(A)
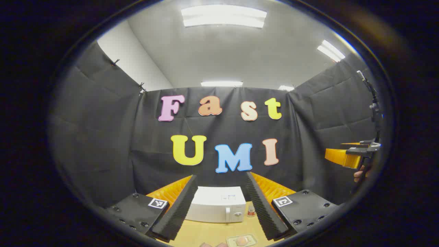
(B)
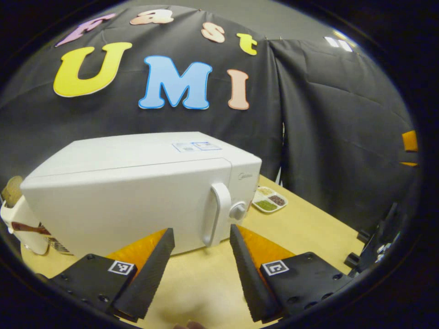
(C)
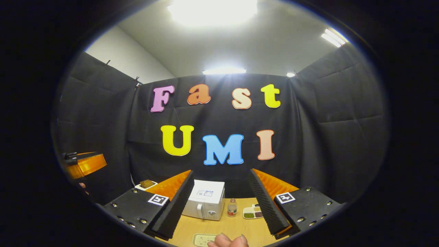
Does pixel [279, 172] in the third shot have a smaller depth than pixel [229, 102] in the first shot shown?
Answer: yes
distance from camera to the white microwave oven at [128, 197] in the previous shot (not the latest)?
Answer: 0.18 m
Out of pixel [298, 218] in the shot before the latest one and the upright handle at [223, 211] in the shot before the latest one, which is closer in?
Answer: the upright handle at [223, 211] in the shot before the latest one
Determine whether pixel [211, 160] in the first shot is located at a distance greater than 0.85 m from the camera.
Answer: yes
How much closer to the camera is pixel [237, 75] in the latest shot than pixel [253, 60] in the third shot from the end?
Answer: 1.14 m
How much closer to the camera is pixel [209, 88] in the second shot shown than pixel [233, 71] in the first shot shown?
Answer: 2.03 m
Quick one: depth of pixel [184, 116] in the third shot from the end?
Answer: 1.22 m
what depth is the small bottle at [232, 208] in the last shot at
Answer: 0.47 m
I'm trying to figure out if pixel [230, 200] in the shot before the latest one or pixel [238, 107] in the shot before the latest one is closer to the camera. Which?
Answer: pixel [230, 200] in the shot before the latest one
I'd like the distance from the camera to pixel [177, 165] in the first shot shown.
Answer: 1.02 m
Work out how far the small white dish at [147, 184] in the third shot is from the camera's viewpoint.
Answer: 0.61 m
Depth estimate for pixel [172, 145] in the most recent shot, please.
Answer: 0.89 m
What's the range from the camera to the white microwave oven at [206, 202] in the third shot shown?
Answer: 0.43 m
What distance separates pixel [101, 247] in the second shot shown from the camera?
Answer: 0.17 m
